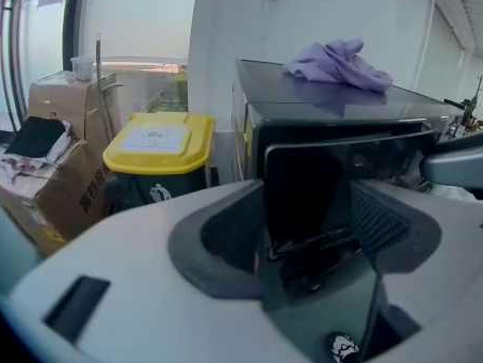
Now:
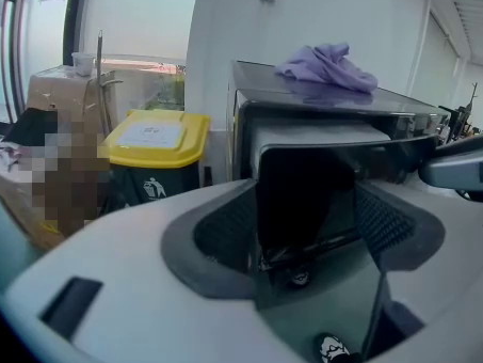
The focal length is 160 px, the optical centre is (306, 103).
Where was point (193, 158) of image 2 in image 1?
[199, 162]
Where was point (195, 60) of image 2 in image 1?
[197, 59]
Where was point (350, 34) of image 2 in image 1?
[356, 28]
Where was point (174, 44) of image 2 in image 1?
[175, 43]
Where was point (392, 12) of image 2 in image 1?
[397, 4]
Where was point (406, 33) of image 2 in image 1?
[411, 26]
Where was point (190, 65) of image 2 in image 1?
[192, 65]
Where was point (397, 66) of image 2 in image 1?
[402, 60]
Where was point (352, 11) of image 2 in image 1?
[357, 4]
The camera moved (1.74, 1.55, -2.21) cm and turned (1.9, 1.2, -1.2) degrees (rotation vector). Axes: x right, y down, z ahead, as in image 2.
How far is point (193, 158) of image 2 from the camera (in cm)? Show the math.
In image 1: (199, 162)
Lens distortion: too large to triangulate
Estimated depth ≈ 45.2 cm
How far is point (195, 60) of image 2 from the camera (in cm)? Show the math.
In image 1: (197, 59)
Lens distortion: too large to triangulate
Estimated depth ≈ 69.8 cm
